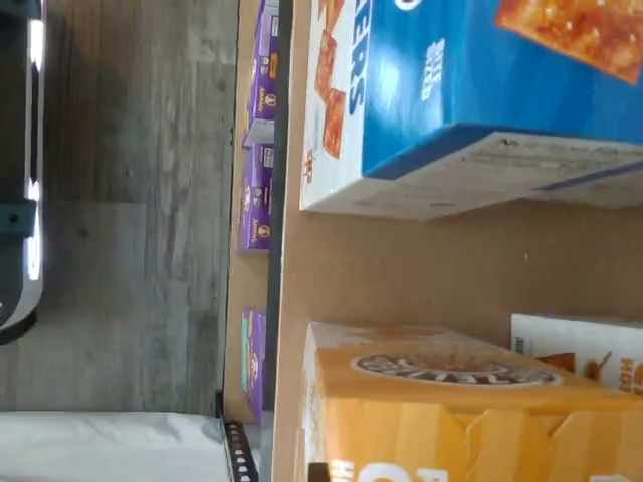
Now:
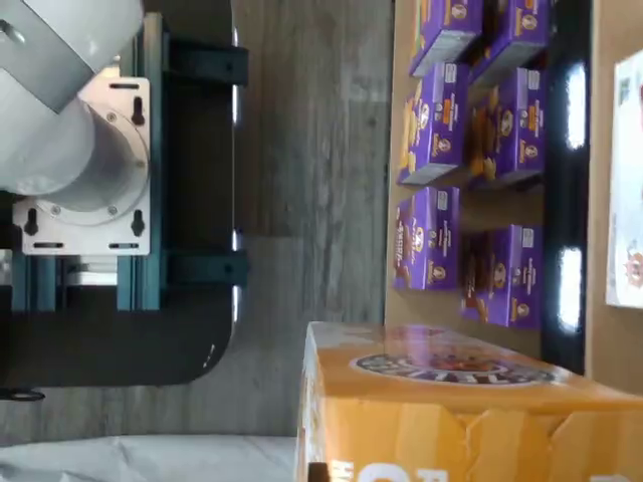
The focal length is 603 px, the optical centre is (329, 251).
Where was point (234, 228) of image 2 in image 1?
[30, 176]
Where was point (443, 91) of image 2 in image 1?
[269, 45]
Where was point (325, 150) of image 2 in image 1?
[170, 112]
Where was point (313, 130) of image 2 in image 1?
[158, 91]
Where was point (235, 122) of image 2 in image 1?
[33, 61]
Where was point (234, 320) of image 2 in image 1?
[31, 278]
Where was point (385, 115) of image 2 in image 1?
[234, 79]
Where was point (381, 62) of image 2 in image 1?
[230, 25]
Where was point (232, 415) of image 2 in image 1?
[64, 391]
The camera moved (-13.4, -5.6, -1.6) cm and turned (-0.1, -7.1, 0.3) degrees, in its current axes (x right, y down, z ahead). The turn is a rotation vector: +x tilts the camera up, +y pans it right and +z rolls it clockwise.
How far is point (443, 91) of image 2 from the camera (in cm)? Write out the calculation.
Match in image 1: (269, 45)
Lens distortion: small
With the camera's turn undone = (269, 45) rotated by (0.1, 7.1, -0.3) degrees = (343, 45)
Disparity in x = 343 − 443 = -100 px
Pixels from centre = 343 − 329 = 14 px
Depth = (focal length × move right − pixels from centre × move ahead) ÷ disparity = (603 × (-13.4) − 14 × (-1.6)) ÷ (-100) = (-8080.2 − (-22.4)) ÷ (-100) = -8057.8 ÷ (-100) = 80.6 cm
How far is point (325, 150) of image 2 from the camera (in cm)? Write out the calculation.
Match in image 1: (170, 112)
Lens distortion: small
With the camera's turn undone = (170, 112) rotated by (0.1, 7.1, -0.3) degrees = (247, 115)
Disparity in x = 247 − 325 = -78 px
Pixels from centre = 247 − 329 = -82 px
Depth = (focal length × move right − pixels from centre × move ahead) ÷ disparity = (603 × (-13.4) − (-82) × (-1.6)) ÷ (-78) = (-8080.2 − 131.2) ÷ (-78) = -8211.4 ÷ (-78) = 105.3 cm
